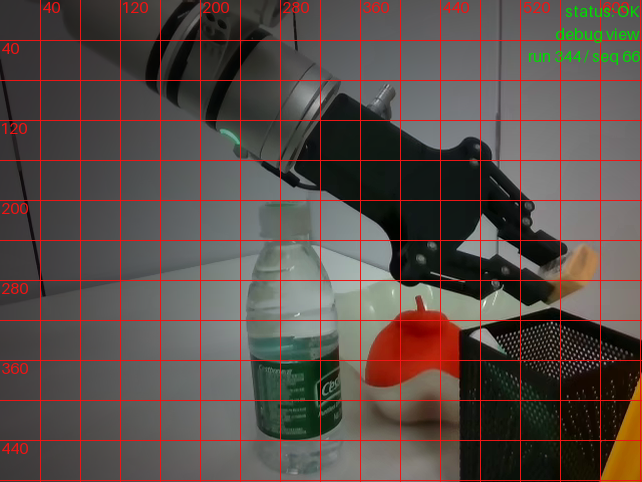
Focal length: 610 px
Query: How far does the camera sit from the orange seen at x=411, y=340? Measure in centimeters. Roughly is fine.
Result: Depth: 46 cm.
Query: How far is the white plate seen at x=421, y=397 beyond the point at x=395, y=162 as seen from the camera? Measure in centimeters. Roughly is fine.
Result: It's 11 cm farther away.
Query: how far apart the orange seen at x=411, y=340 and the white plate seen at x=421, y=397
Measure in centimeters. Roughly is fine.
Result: That's roughly 5 cm.
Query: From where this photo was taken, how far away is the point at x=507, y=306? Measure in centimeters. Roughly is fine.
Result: 56 cm or so.
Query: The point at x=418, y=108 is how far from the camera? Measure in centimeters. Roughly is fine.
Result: It's 71 cm away.
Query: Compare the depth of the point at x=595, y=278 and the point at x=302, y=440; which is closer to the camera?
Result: Closer: the point at x=302, y=440
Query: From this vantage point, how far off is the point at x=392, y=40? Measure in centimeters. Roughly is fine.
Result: 73 cm.
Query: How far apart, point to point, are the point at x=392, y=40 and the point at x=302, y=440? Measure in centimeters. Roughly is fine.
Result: Somewhere around 51 cm.
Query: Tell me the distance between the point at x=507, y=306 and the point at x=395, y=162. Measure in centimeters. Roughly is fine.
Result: About 30 cm.
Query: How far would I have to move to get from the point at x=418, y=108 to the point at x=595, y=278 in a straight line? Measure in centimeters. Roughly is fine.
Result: Approximately 28 cm.
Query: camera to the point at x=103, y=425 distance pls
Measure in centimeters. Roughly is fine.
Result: It's about 48 cm away.
